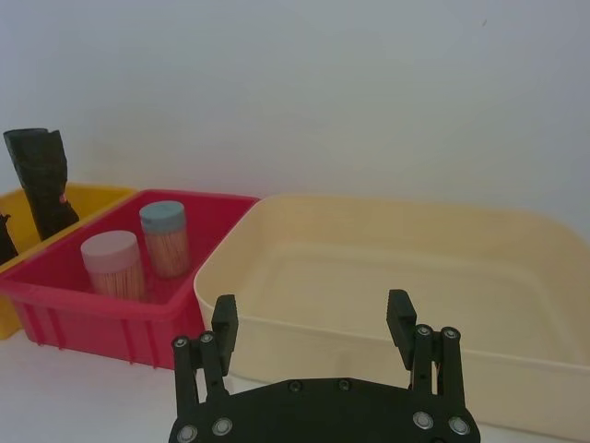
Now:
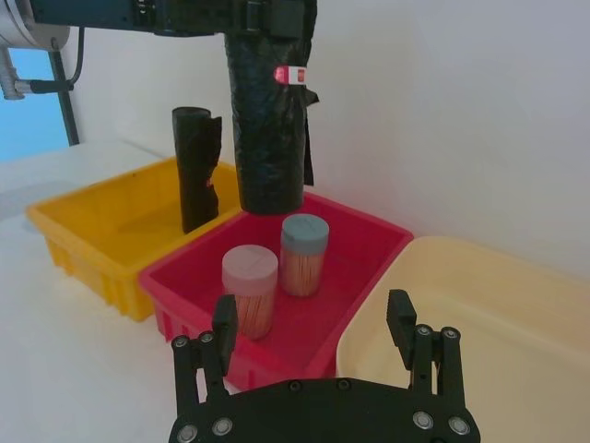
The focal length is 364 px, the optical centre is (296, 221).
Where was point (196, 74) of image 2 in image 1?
[29, 104]
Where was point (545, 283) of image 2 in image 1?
[366, 210]
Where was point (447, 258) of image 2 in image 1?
[293, 212]
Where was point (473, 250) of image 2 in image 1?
[309, 199]
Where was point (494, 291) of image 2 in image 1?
[334, 227]
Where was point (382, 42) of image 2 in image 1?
[195, 48]
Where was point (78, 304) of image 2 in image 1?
out of view
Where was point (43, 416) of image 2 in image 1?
out of view
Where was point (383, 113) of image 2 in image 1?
[213, 107]
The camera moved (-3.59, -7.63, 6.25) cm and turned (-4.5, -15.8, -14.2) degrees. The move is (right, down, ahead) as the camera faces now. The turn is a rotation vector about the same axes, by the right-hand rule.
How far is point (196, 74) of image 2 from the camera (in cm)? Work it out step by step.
Same point in image 1: (29, 104)
Lens distortion: small
With the camera's turn undone = (29, 104) rotated by (4.5, 15.8, 14.2) degrees = (188, 45)
Parallax in y = 45 − 74 = -29 px
Pixels from centre = 45 − 221 = -176 px
Depth = (focal length × move down − pixels from centre × move ahead) ÷ parallax = (364 × (-7.63) − (-176) × 6.25) ÷ (-29) = (-2777.32 − (-1100)) ÷ (-29) = -1677.32 ÷ (-29) = 57.8 cm
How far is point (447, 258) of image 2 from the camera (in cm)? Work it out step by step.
Same point in image 1: (293, 212)
Lens distortion: small
With the camera's turn undone = (293, 212) rotated by (4.5, 15.8, 14.2) degrees = (401, 195)
Parallax in y = 195 − 258 = -63 px
Pixels from centre = 195 − 221 = -26 px
Depth = (focal length × move down − pixels from centre × move ahead) ÷ parallax = (364 × (-7.63) − (-26) × 6.25) ÷ (-63) = (-2777.32 − (-162.5)) ÷ (-63) = -2614.82 ÷ (-63) = 41.5 cm
